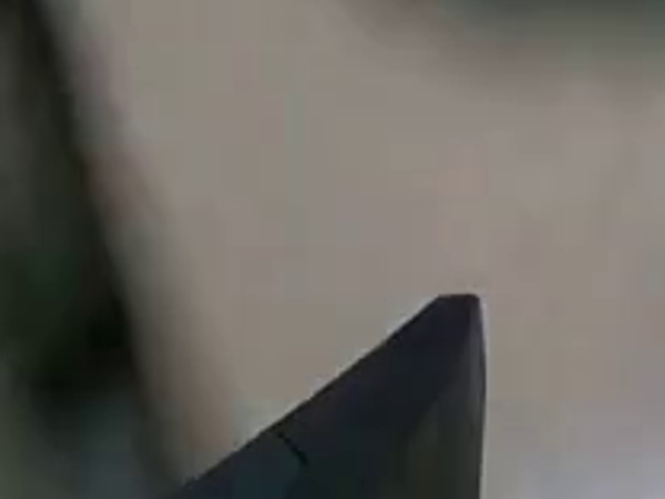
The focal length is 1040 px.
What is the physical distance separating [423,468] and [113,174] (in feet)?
1.146

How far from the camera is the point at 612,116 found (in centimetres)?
34.4

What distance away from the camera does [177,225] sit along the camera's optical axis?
15.80 inches

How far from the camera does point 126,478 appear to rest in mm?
393

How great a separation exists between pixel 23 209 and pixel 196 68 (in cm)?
8.4

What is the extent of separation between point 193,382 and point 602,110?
0.564ft

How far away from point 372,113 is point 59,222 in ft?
0.416

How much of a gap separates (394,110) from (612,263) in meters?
0.096

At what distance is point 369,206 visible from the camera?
374mm

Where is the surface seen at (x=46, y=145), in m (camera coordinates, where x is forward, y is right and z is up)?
(0.427, -0.105, 0.041)

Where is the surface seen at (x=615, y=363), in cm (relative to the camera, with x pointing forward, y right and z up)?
(33.3, 9.2, -3.7)

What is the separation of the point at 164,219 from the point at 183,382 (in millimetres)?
60

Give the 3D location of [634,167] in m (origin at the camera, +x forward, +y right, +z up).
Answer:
(0.339, 0.101, 0.027)

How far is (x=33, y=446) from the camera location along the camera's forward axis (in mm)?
408

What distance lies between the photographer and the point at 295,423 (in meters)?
0.080

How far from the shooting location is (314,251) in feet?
1.243

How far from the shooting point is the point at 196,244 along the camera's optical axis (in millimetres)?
397

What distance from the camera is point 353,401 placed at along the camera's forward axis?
0.270 feet
